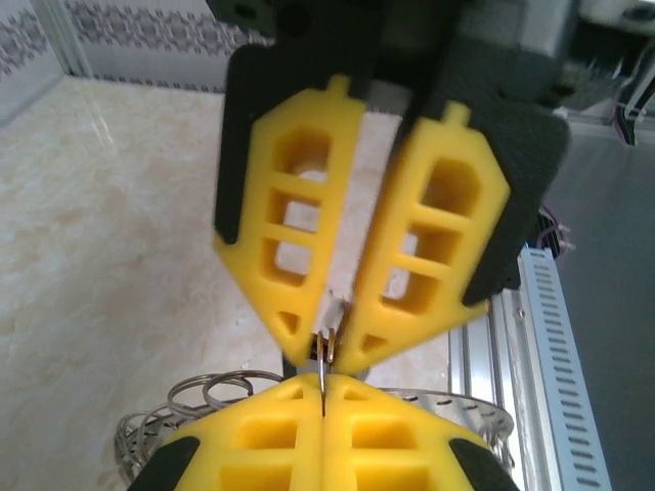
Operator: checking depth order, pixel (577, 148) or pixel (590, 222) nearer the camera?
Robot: pixel (590, 222)
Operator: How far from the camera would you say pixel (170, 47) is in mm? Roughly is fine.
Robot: 752 millimeters
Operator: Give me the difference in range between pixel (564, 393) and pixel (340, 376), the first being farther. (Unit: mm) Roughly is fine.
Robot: 290 millimeters
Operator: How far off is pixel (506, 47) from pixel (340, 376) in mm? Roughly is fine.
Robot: 71 millimeters
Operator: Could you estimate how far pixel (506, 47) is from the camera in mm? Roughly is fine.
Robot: 67 millimeters
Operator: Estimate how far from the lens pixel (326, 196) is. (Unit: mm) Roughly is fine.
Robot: 81 millimeters
